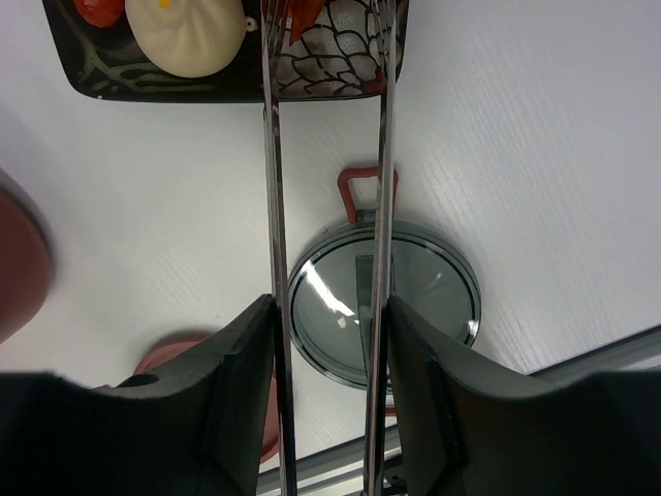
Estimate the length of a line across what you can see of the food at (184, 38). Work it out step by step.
Physical size ≈ 5.3 cm
Endpoints: (135, 38), (243, 38)
Size in the image = 243 - 135 = 108 px
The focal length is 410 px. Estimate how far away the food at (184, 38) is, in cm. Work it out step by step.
Depth = focal length × physical size / size in the image = 410 × 5.3 / 108 = 20.1 cm
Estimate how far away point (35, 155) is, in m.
0.277
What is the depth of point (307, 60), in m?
0.221
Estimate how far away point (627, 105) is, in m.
0.229
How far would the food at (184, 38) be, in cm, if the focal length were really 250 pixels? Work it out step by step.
Depth = focal length × physical size / size in the image = 250 × 5.3 / 108 = 12.3 cm
